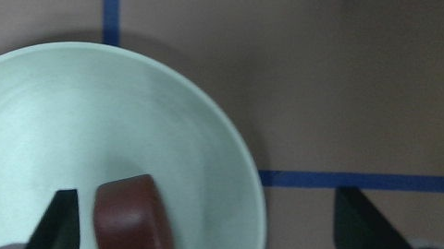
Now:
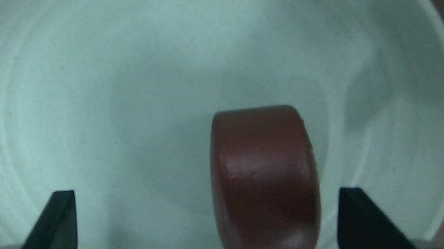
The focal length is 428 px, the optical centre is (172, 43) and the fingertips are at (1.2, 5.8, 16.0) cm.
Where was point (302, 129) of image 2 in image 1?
[154, 190]
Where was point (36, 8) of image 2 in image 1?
out of view
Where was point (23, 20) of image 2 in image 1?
out of view
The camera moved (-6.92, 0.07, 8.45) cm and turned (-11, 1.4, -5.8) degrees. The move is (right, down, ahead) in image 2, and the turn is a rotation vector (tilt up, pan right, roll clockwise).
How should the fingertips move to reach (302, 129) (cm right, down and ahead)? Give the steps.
In image 1: (154, 190)
Lens distortion: small
Corrected for the turn = (154, 190) rotated by (11, -1.4, 5.8) degrees = (134, 100)
Parallax in x = 134 − 302 = -168 px
Pixels from centre = 134 − 172 = -38 px
Depth = (focal length × move right − pixels from centre × move ahead) / parallax = (428 × (-6.92) − (-38) × 8.45) / (-168) = (-2961.76 − (-321.1)) / (-168) = -2640.66 / (-168) = 15.7 cm
Right of the camera = (x − centre x) × depth / focal length = (302 − 172) × 15.7 / 428 = 4.8 cm
Down from the camera = (y − centre y) × depth / focal length = (129 − 43) × 15.7 / 428 = 3.2 cm
From the fingertips = (right, down, depth) − fingertips = (4.8, 3.2, 15.7) − (1.2, 5.8, 16.0) = (3.6, -2.6, -0.3) cm
Between the fingers? no
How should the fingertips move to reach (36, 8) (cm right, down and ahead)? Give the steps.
In image 1: out of view, so can't triangulate
Estimated depth ≈ 16.2 cm
Right of the camera = (x − centre x) × depth / focal length = (36 − 172) × 16.2 / 428 = -5.1 cm
Down from the camera = (y − centre y) × depth / focal length = (8 − 43) × 16.2 / 428 = -1.3 cm
From the fingertips = (right, down, depth) − fingertips = (-5.1, -1.3, 16.2) − (1.2, 5.8, 16.0) = (-6.3, -7.1, 0.2) cm
Between the fingers? no
